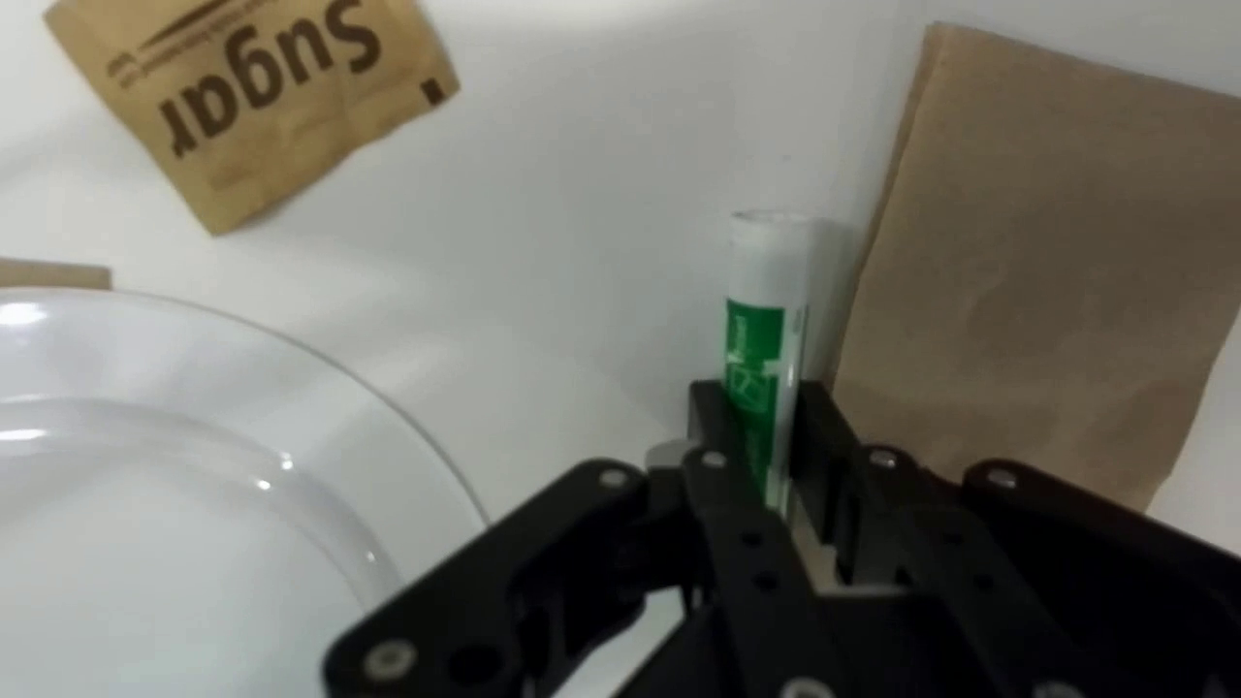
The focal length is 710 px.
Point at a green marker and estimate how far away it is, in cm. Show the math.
Location: (773, 234)
Endpoints: (726, 355), (801, 365)
Size in pixels = √((801 − 726)² + (365 − 355)²) = 76 px
True size ≈ 1.6 cm
Distance = focal length × true size / size in pixels = 710 × 1.6 / 76 = 14.9 cm
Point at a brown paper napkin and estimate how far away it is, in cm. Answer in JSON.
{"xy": [1049, 287], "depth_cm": 18.0}
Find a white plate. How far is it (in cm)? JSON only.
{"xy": [230, 497], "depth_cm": 16.9}
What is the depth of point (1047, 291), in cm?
18.0
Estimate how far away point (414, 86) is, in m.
0.15
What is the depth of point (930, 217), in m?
0.17
